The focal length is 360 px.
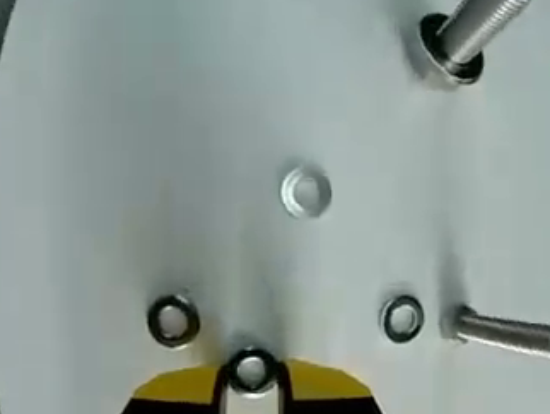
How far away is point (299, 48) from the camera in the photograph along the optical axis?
5.57 inches

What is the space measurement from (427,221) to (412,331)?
0.141 ft

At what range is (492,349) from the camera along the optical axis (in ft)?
0.431

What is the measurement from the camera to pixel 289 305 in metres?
0.124

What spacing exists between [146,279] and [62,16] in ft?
0.424

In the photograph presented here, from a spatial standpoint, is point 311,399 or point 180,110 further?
point 180,110

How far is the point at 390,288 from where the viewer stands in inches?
5.11

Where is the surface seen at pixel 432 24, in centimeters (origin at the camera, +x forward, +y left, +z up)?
(13.4, -7.1, 7.8)

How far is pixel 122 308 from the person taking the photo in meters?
0.117

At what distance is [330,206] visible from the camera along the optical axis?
13.2cm

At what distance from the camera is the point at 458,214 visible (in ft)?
0.454

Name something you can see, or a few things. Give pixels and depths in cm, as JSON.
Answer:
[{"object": "smaller bolt", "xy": [513, 337], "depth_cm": 9.1}, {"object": "large threaded stud", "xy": [470, 24], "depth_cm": 11.1}, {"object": "washer", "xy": [251, 372], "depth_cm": 11.9}, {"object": "white table", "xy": [176, 50], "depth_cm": 13.5}]

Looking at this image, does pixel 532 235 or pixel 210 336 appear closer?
pixel 210 336

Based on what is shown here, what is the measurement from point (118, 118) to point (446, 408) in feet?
0.590

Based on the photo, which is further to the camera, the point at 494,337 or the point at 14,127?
the point at 14,127

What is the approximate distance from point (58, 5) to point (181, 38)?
7.1 centimetres

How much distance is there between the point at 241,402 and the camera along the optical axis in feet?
0.383

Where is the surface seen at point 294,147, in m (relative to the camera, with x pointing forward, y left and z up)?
(0.134, -0.008, 0.022)
